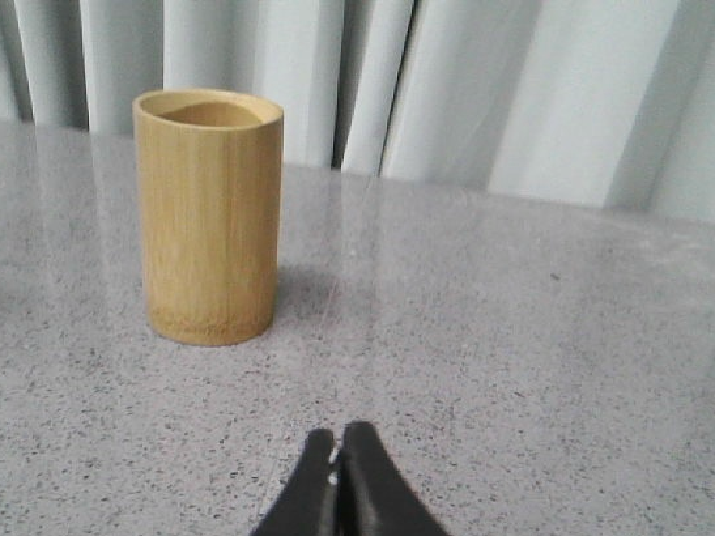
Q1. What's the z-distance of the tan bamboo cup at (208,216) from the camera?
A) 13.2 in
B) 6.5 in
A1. A

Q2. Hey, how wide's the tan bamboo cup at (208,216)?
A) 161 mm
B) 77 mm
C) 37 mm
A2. B

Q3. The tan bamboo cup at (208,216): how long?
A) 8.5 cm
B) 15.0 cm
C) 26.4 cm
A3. B

